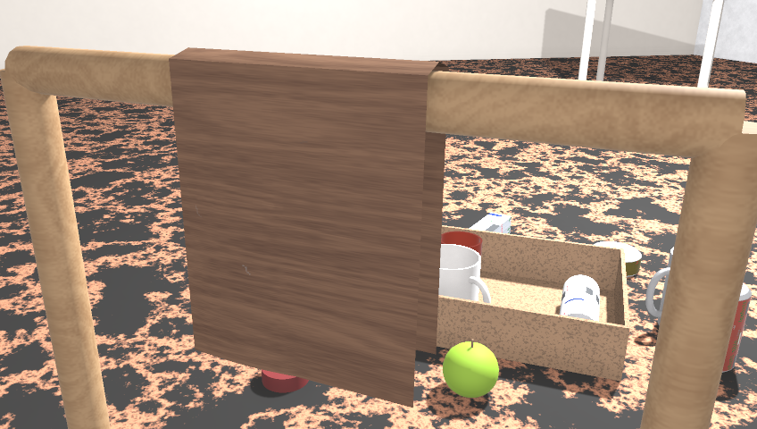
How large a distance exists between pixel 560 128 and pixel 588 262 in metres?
0.81

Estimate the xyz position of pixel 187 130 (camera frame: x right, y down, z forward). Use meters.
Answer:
(-0.097, -0.042, 0.318)

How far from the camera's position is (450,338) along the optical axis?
2.759ft

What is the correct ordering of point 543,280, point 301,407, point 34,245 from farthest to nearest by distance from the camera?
point 543,280 → point 301,407 → point 34,245

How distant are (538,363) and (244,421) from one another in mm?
376

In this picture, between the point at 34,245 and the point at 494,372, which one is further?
the point at 494,372

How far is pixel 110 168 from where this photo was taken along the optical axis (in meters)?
1.65

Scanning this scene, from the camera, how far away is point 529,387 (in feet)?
2.52

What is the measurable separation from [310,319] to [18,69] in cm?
21.8

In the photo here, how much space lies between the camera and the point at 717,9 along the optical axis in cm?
194.0

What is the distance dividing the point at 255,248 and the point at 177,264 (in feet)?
2.69

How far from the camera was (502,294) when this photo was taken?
0.99 meters

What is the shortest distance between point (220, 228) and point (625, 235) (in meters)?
1.08

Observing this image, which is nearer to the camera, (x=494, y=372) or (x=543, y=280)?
(x=494, y=372)

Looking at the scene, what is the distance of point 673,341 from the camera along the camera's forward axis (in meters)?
0.26

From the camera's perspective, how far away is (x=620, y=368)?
2.545 feet

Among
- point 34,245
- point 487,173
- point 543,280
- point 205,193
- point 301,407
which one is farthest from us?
point 487,173

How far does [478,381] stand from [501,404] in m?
0.05

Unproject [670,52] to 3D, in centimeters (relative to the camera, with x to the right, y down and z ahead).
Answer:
(217.6, -120.6, 465.7)

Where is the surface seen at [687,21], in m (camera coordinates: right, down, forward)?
(2.279, -1.424, 4.610)

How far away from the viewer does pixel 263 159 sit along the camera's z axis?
0.30 meters

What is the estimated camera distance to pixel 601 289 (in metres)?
1.01
